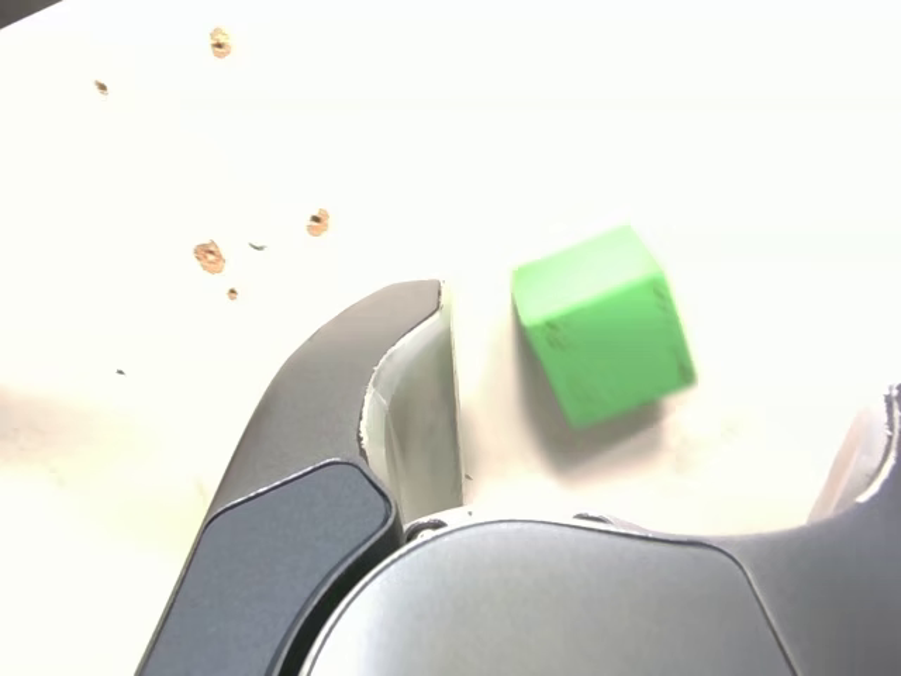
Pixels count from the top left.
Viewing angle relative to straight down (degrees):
30
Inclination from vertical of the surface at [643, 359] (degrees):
89
